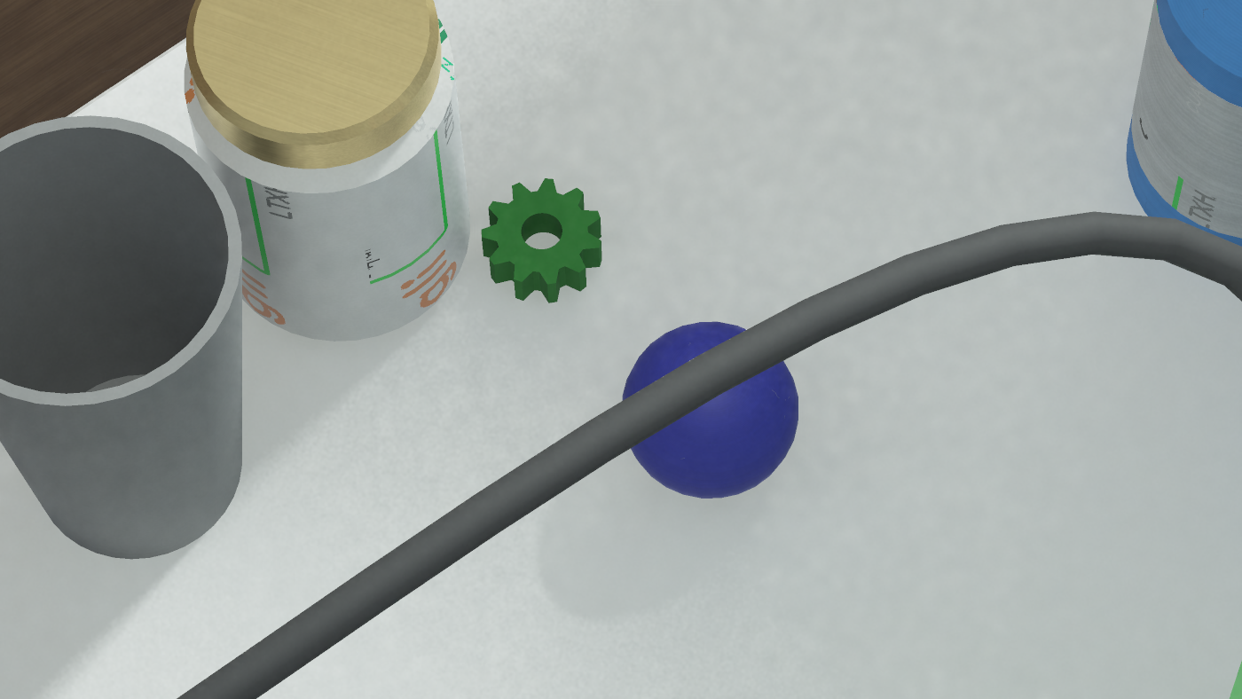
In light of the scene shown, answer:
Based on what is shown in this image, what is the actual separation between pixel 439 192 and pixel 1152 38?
175mm

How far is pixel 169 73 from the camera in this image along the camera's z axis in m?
1.03

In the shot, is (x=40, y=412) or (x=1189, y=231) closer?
(x=1189, y=231)

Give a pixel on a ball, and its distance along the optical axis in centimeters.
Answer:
(720,428), 94.0 centimeters

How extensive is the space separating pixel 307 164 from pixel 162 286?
0.193 feet

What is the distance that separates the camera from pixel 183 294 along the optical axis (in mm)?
948

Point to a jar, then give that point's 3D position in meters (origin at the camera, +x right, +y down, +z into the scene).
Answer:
(334, 156), at (-0.066, -0.044, 0.911)

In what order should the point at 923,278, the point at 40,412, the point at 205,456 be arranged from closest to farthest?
the point at 923,278 → the point at 40,412 → the point at 205,456

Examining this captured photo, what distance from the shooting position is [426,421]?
0.98 m

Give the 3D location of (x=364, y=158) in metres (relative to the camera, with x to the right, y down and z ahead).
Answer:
(-0.059, -0.044, 0.916)

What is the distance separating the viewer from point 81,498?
0.93m

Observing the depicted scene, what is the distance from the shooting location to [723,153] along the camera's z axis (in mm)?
1017

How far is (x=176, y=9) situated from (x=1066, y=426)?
2.211 ft

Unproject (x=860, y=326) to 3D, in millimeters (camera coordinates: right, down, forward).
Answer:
(60, -6, 994)

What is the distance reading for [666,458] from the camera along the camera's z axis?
94.6 centimetres

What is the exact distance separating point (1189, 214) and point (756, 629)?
15.1cm

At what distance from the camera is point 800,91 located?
3.362ft

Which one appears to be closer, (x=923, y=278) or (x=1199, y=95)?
(x=923, y=278)

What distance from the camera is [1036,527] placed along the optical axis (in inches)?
38.14
